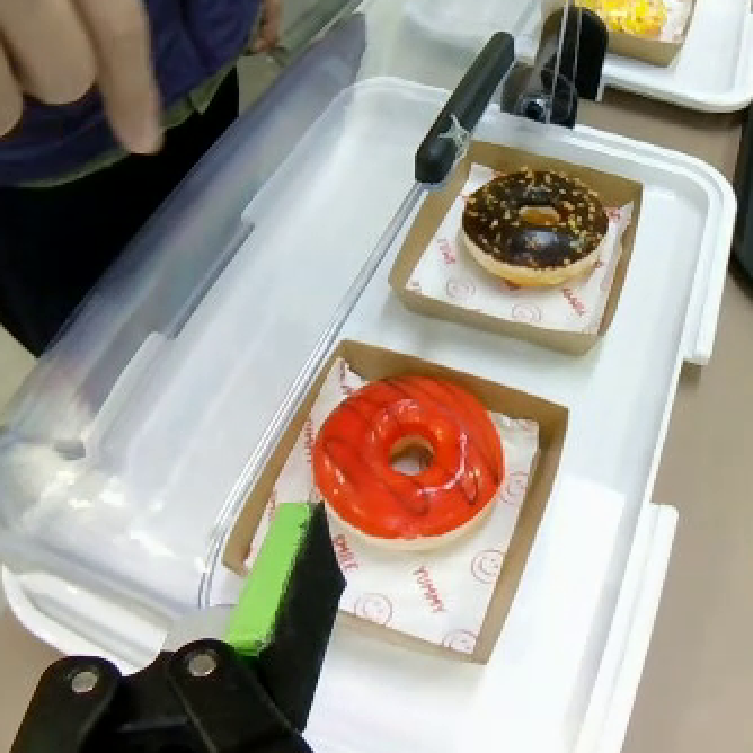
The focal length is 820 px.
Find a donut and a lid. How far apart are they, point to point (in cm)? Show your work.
Donut: pixel (393, 418), depth ≈ 39.8 cm
Lid: pixel (122, 458), depth ≈ 40.8 cm
Offset across the image ≈ 15.6 cm
Depth offset = 40.8 - 39.8 = 1.0 cm
Straight-line distance = √(offset across the image² + depth offset²) = √(15.6² + 1.0²) = 15.6 cm
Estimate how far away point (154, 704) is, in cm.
8.9
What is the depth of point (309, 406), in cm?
41.4
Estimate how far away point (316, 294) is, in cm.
50.1
